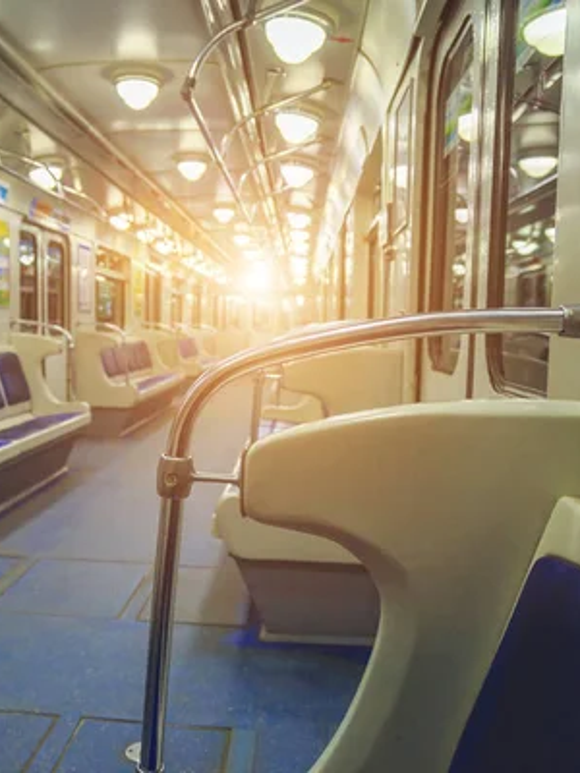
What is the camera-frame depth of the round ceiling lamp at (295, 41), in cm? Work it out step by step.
Opposite edges: (264, 34), (327, 34)
Physical span across the view ≈ 35.5 cm
Apparent span = 327 - 264 = 63 px
Focal length ≈ 690 px
Distance from the camera = focal length · physical span / apparent span = 690 · 35.5 / 63 = 388.8 cm
